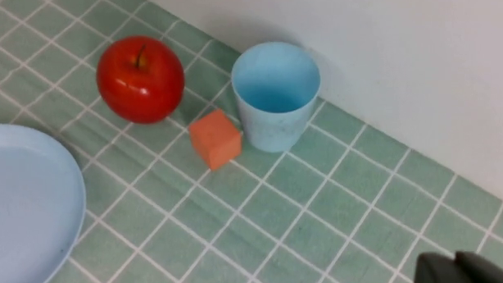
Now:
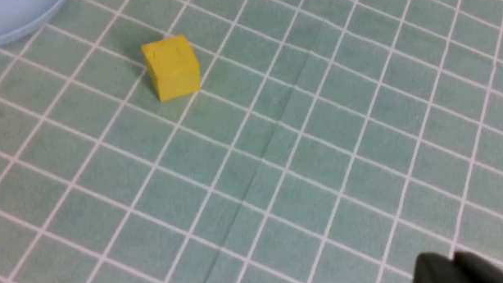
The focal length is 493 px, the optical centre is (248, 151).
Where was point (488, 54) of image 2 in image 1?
out of view
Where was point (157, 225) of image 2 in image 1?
out of view
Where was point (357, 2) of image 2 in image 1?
out of view
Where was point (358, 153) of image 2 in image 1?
out of view
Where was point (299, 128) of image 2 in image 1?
out of view
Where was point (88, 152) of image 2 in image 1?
out of view
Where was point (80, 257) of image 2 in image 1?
out of view
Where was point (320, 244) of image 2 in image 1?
out of view
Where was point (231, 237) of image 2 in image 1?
out of view
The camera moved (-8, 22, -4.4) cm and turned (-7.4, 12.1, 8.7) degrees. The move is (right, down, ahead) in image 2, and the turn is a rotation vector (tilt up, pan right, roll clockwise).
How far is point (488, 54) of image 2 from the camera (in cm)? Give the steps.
Same point in image 1: out of view, so can't triangulate
Depth ≈ 50.7 cm
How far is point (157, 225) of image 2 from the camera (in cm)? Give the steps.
Same point in image 1: out of view, so can't triangulate
Depth ≈ 38.4 cm
